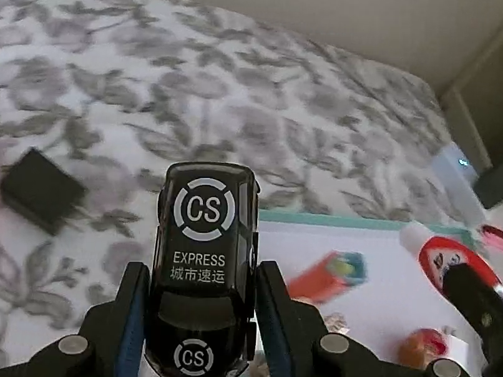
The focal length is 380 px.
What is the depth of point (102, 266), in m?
0.25
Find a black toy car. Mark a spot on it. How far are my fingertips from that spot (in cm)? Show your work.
Where the fingertips would meet: at (197, 275), depth ≈ 13.1 cm
Black toy car: at (201, 299), depth ≈ 9.9 cm
Ahead = object depth - fingertip depth = 9.9 - 13.1 = -3.2 cm
Right of the fingertips ≈ 0.1 cm
Down from the fingertips ≈ -0.2 cm
Straight-line distance = sqrt(ahead^2 + right^2 + down^2) = sqrt((-3.2)^2 + 0.1^2 + (-0.2)^2) = 3.2 cm
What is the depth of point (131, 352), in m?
0.08
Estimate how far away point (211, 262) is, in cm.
10.0
